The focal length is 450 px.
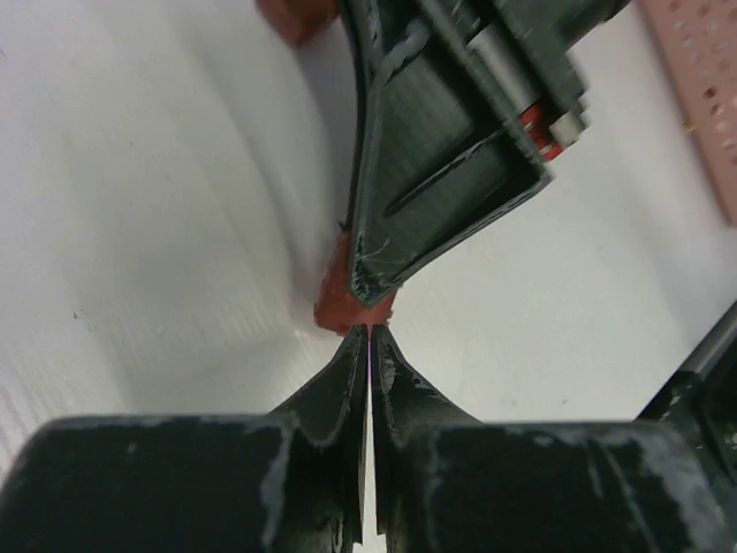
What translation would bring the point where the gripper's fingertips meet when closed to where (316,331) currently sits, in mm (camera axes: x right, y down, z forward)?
(-22, 4, 37)

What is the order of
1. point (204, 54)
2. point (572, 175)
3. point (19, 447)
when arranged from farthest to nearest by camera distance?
point (572, 175)
point (204, 54)
point (19, 447)

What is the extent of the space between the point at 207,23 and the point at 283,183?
0.07m

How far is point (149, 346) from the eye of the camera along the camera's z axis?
0.15 m

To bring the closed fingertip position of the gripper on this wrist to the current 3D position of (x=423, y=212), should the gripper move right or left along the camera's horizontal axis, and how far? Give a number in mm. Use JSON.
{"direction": "right", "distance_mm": 19}

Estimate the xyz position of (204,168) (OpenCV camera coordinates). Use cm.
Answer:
(-6.6, -4.1, 17.3)

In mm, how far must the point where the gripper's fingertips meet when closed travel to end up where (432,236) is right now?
41

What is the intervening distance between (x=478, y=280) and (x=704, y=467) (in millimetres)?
224

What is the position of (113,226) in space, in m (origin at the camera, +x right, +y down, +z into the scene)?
(-0.091, -0.017, 0.154)

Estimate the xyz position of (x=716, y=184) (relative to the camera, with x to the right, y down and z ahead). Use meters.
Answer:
(0.293, -0.078, 0.381)

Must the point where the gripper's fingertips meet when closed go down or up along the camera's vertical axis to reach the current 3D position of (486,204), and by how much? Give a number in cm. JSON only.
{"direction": "up", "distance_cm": 4.4}

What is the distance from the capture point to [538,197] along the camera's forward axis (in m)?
0.27

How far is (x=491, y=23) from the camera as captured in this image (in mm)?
129

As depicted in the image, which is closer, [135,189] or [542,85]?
[542,85]

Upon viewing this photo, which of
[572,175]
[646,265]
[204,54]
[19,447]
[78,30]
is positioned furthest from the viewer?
[646,265]

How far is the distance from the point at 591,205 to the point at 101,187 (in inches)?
10.80

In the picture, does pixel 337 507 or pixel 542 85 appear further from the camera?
pixel 542 85

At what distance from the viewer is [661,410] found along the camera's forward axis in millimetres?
297

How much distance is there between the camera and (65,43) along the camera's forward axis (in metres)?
0.15

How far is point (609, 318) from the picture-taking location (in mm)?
285

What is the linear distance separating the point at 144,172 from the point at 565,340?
0.759 feet

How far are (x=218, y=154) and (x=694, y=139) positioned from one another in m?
0.40

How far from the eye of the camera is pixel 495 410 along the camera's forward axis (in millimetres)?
227

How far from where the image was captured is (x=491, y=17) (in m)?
0.13

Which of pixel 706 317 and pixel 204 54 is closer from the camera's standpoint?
pixel 204 54

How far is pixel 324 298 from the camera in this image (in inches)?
6.82

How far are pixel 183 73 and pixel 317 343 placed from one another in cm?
11.9
